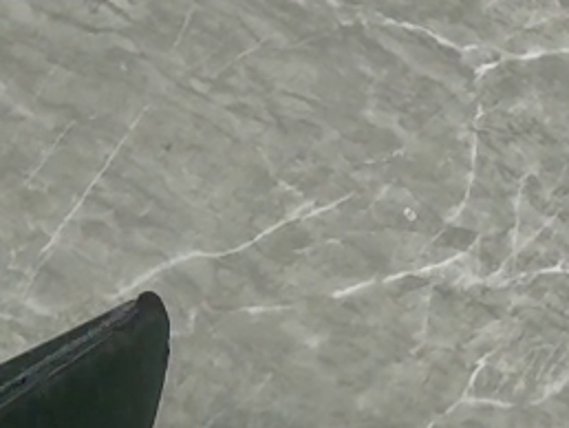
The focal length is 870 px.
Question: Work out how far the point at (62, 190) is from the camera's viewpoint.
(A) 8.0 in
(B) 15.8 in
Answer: B

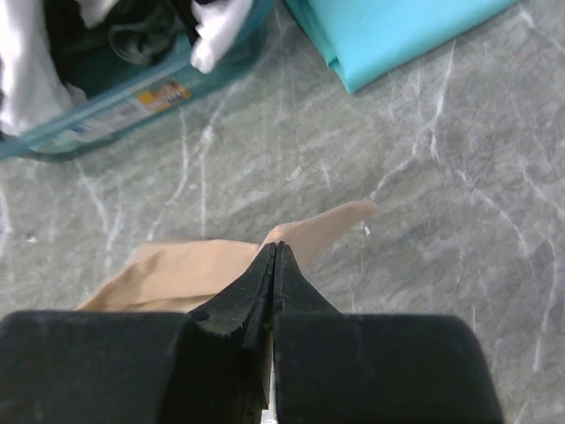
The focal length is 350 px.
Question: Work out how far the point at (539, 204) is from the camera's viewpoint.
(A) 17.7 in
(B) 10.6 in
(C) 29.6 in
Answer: B

